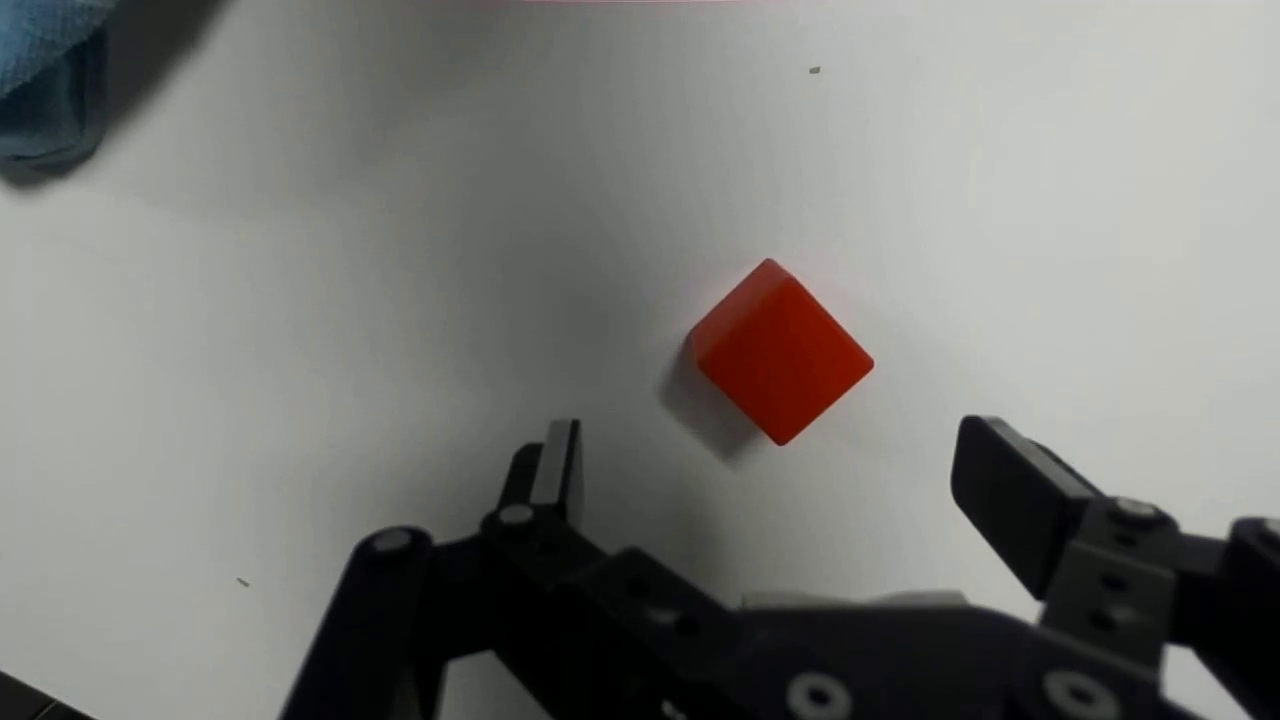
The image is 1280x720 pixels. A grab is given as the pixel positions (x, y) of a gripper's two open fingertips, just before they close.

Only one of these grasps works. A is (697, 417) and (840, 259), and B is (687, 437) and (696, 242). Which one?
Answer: A

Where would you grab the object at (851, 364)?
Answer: [[711, 270], [828, 415]]

